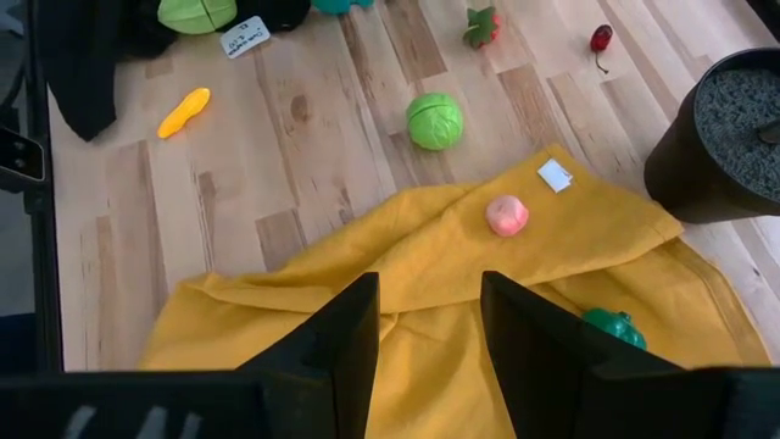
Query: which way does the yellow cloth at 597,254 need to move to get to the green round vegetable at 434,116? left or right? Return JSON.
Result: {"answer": "left"}
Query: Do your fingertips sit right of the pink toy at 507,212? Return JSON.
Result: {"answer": false}
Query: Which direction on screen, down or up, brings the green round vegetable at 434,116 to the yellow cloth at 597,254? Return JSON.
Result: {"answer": "down"}
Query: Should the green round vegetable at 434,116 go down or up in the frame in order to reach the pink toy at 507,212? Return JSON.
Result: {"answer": "down"}
